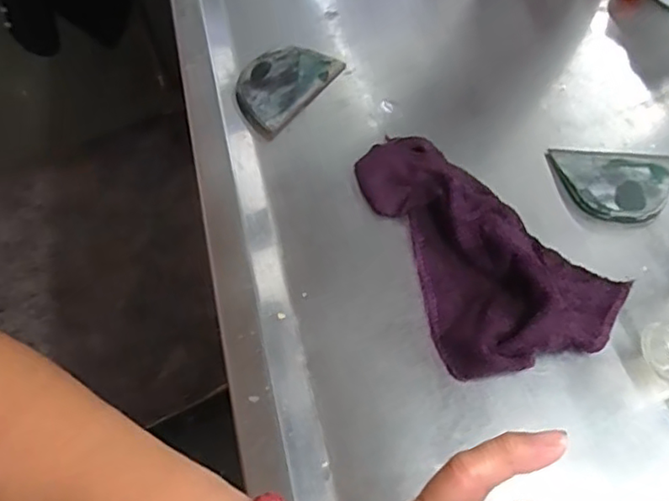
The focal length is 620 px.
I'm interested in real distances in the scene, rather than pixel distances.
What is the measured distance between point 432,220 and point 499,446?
0.645ft

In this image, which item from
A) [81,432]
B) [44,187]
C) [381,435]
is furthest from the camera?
[44,187]

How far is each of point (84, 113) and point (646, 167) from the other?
1326mm

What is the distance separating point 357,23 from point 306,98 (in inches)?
4.15

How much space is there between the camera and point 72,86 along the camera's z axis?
1.424m

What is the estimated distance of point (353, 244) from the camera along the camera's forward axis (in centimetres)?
39.7

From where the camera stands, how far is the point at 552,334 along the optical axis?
336 mm

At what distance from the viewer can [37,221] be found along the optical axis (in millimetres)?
1123

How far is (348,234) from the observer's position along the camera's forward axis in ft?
1.315

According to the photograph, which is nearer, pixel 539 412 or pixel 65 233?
pixel 539 412

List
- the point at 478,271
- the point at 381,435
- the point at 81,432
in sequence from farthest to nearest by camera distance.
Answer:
the point at 478,271 > the point at 381,435 > the point at 81,432

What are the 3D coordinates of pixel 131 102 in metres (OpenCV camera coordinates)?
(-0.464, -0.338, 1.428)

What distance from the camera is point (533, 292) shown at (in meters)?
0.345

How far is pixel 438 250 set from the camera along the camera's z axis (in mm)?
391

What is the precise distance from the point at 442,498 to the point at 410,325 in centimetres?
15.0

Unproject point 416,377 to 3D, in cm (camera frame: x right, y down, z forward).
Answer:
(4.6, 7.1, 34.8)

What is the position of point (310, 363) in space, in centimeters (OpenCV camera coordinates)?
(-1.3, 6.4, 35.3)

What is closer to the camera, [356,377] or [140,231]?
[356,377]

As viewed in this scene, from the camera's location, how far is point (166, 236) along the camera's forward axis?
3.506 feet

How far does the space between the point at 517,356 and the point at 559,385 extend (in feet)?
0.097

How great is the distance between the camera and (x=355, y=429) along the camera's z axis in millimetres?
332

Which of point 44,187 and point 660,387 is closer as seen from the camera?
point 660,387

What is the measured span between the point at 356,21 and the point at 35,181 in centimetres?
90.6
